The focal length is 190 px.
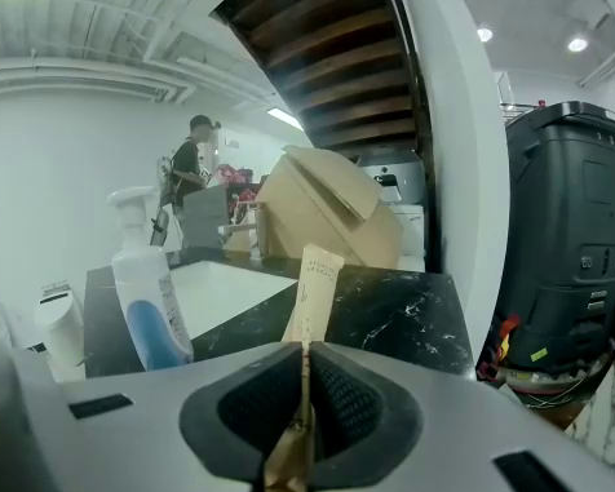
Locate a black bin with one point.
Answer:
[583,253]

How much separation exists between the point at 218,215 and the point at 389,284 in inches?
35.36

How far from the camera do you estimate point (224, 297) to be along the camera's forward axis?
0.351 meters

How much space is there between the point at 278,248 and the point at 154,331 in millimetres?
489

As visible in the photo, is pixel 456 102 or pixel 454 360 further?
pixel 456 102

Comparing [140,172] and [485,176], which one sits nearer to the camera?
[485,176]

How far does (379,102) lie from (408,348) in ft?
7.452

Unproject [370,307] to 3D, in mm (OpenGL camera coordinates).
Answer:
(93, -92, -277)

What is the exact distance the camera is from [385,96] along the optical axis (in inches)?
63.76

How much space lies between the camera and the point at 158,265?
135mm

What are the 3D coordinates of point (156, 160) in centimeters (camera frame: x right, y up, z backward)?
(-194.4, 110.0, -206.3)

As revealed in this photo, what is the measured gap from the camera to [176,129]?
217.8 centimetres

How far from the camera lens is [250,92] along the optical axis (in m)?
2.277

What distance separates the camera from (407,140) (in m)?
1.994

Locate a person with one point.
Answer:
(191, 168)

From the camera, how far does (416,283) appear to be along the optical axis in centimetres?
34.0

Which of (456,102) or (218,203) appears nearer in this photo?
(456,102)

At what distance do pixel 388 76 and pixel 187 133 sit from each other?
2.596 meters

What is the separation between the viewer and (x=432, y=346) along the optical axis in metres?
0.176
